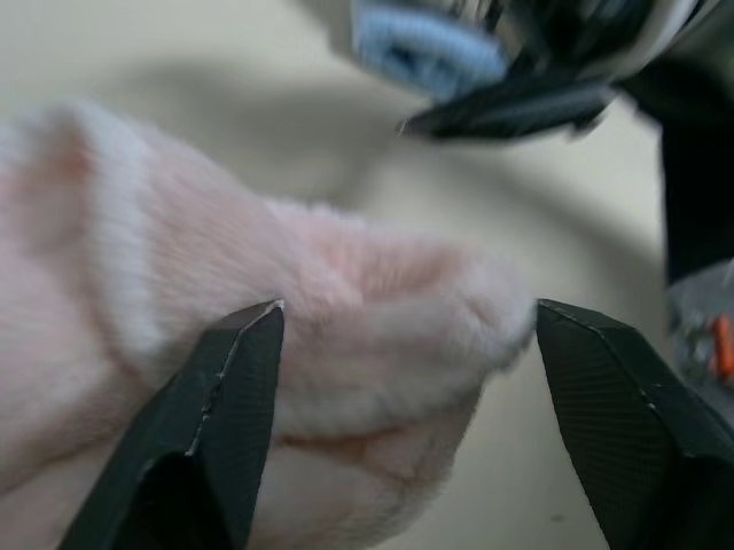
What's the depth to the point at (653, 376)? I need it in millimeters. 66 mm
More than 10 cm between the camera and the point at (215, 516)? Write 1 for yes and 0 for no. 0
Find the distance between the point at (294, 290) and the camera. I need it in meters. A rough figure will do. 0.10 m
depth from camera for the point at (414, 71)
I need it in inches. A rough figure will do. 13 in
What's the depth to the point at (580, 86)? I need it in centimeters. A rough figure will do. 15 cm
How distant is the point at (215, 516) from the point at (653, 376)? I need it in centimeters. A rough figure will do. 7 cm
